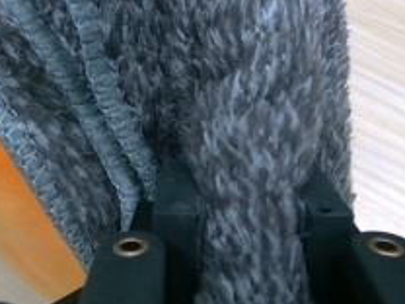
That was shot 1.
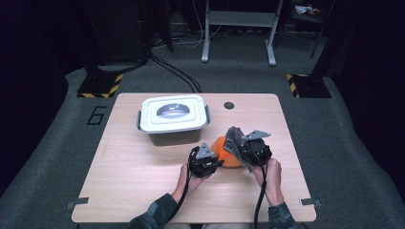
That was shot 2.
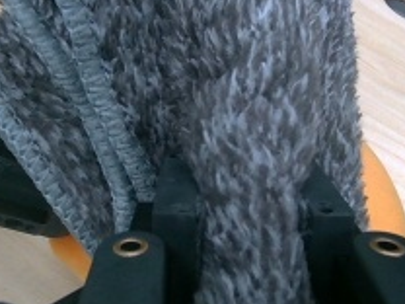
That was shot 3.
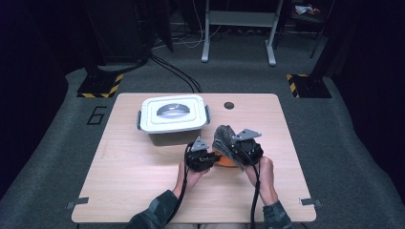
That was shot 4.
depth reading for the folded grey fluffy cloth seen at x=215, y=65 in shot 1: 81 mm.
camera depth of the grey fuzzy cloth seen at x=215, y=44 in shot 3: 80 mm.
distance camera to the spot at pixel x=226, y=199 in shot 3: 75 mm.
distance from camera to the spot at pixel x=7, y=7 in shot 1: 84 mm.
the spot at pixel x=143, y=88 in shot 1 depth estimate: 90 mm.
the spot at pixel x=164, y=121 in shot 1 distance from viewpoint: 93 mm.
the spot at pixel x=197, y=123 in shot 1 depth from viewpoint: 81 mm.
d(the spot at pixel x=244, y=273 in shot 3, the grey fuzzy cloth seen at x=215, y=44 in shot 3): 42 mm.
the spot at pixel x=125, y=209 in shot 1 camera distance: 97 mm.
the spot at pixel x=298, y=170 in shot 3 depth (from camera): 77 mm.
